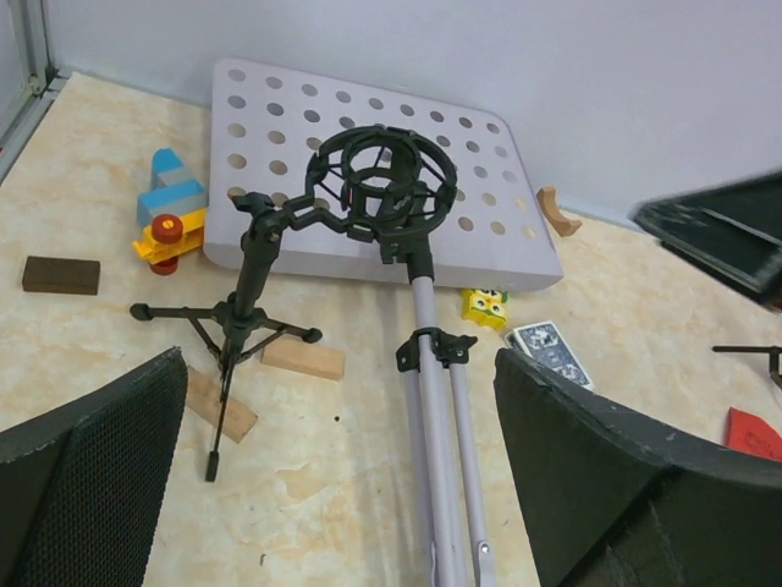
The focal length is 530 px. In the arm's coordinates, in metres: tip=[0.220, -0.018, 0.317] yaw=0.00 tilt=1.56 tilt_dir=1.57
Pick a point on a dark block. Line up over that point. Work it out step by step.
Dark block: at (53, 275)
Where the gripper would land: (214, 580)
Error right in the image ≈ -0.177 m
Error up in the image ≈ 0.223 m
Image right, in the arm's axes = (cos(yaw), sin(yaw)) = (cos(0.00), sin(0.00)) = (1.000, 0.000)
Image up, in the arm's axes = (-sin(yaw), cos(yaw)) = (0.000, 1.000)
Move = error right × image right + error up × image up = -0.177 × (1.000, 0.000) + 0.223 × (0.000, 1.000) = (-0.177, 0.223) m
Goal = tip + move = (0.220, -0.018) + (-0.177, 0.223) = (0.043, 0.205) m
Distance to move = √((-0.177)² + 0.223²) = 0.285 m
Lined up already (within 0.02 m)? 0.285 ≥ 0.02, so no
